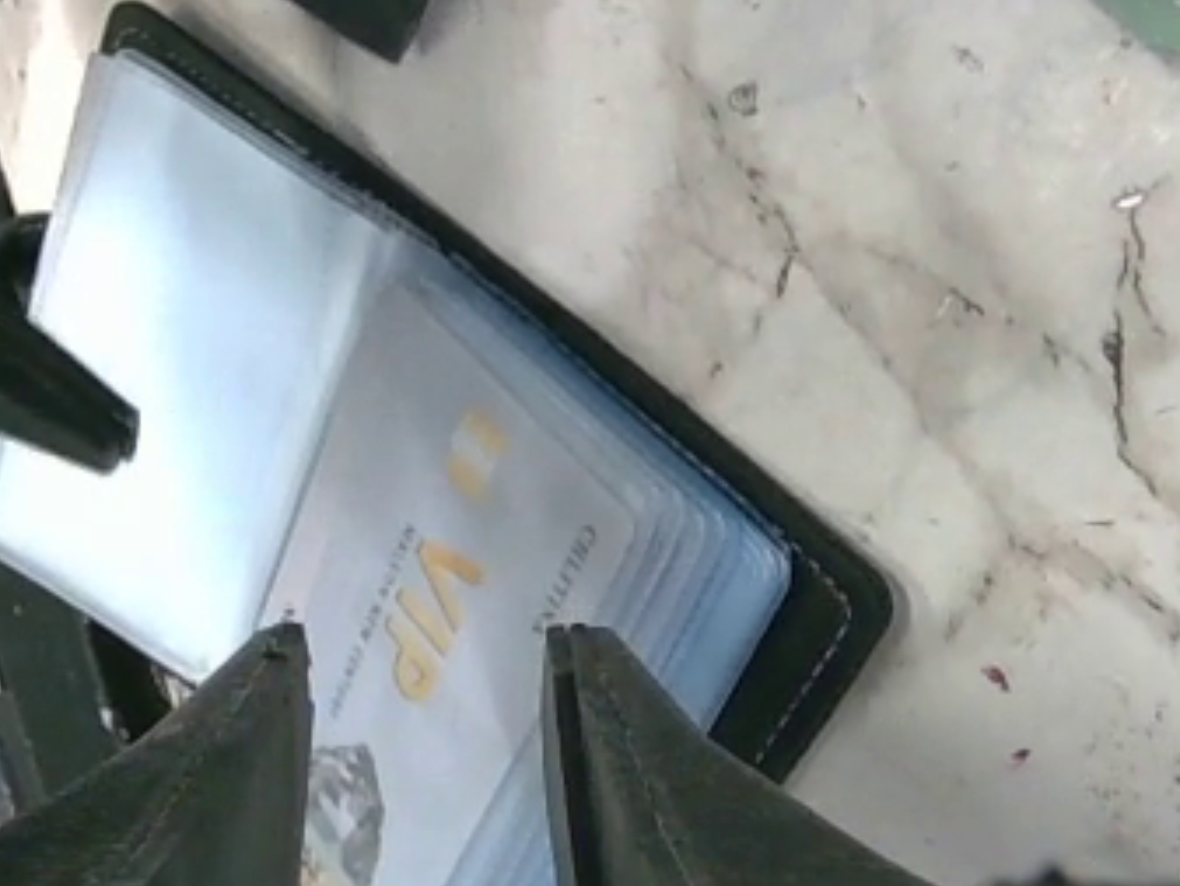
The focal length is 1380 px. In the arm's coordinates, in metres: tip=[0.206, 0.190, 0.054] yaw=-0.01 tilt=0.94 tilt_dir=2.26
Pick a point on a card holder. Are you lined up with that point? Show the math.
Card holder: pixel (838, 611)
Going straight down, the gripper lands at: (598, 599)
Error right in the picture ≈ 0.028 m
Error up in the picture ≈ 0.002 m
Picture right, in the arm's axes = (cos(yaw), sin(yaw)) = (cos(-0.01), sin(-0.01)) = (1.000, -0.010)
Picture up, in the arm's axes = (-sin(yaw), cos(yaw)) = (0.010, 1.000)
Move = error right × picture right + error up × picture up = 0.028 × (1.000, -0.010) + 0.002 × (0.010, 1.000) = (0.028, 0.002) m
Goal = tip + move = (0.206, 0.190) + (0.028, 0.002) = (0.234, 0.192) m
Distance to move = √(0.028² + 0.002²) = 0.028 m
Lined up (within 0.02 m)? 0.028 ≥ 0.02, so no
